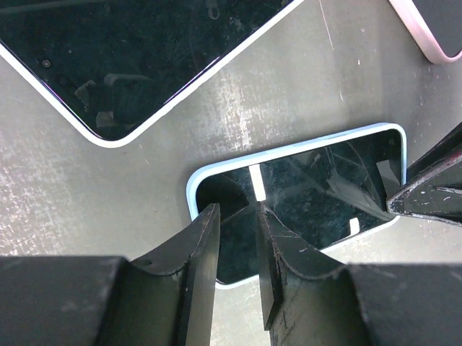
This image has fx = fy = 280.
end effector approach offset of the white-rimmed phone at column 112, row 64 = 3.2 cm
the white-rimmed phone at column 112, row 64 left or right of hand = Left
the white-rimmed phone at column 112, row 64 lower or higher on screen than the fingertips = Higher
